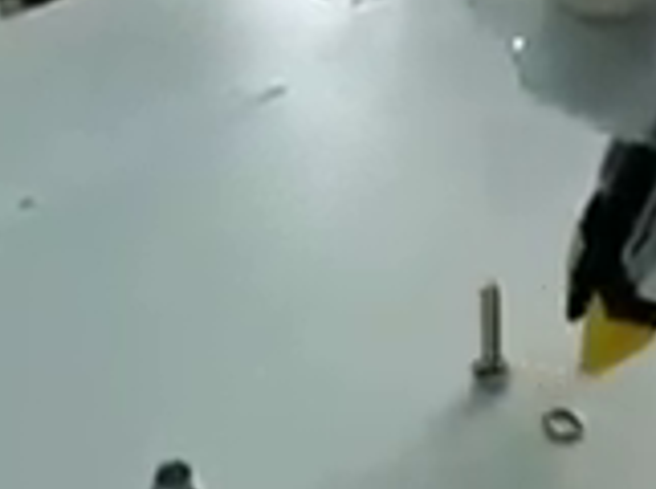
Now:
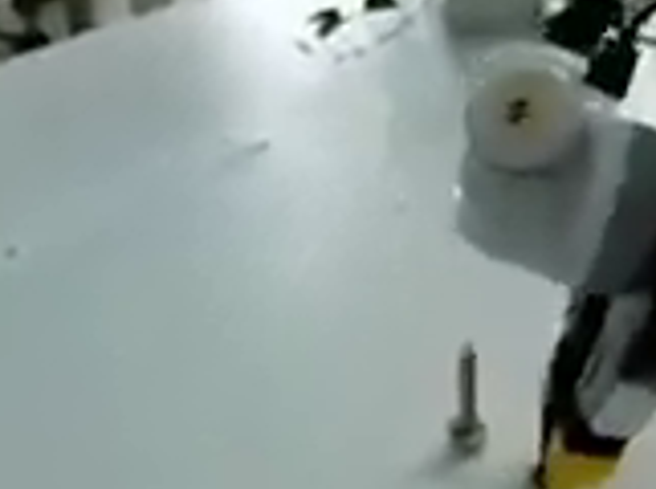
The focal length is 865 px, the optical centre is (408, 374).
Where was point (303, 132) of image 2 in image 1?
[320, 76]
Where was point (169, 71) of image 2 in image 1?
[183, 18]
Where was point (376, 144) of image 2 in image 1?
[395, 85]
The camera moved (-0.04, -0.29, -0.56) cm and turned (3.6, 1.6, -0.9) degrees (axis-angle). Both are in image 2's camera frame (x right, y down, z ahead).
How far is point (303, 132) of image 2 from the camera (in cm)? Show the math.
Match in image 1: (320, 76)
Lens distortion: too large to triangulate
Estimated depth: about 76.7 cm
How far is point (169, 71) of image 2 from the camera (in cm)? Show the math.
Match in image 1: (183, 18)
Lens distortion: too large to triangulate
Estimated depth: about 95.6 cm
